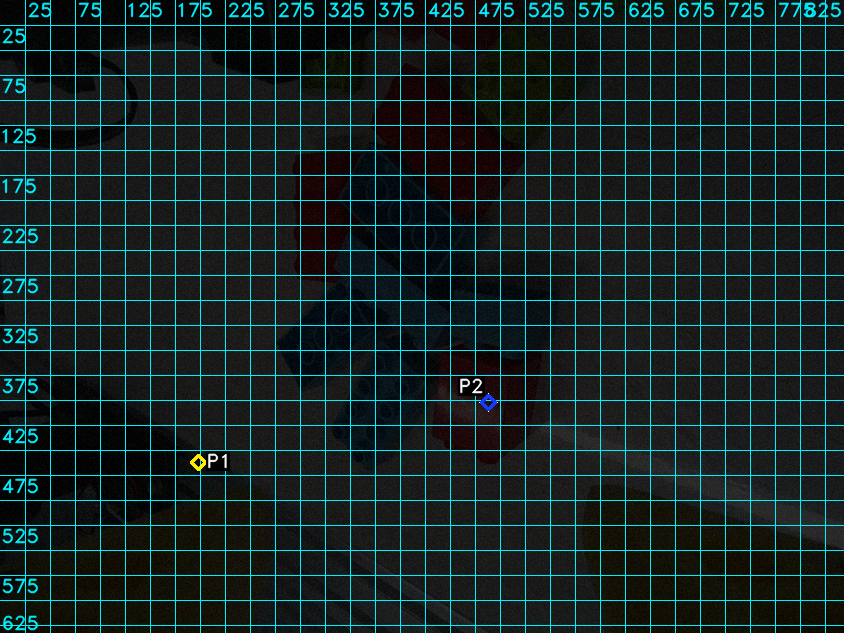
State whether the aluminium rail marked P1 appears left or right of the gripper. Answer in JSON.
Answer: {"value": "left"}
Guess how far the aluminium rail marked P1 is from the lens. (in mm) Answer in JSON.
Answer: {"value_mm": 388}
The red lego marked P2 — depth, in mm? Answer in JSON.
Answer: {"value_mm": 202}
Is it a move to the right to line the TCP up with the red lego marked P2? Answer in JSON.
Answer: {"value": true}
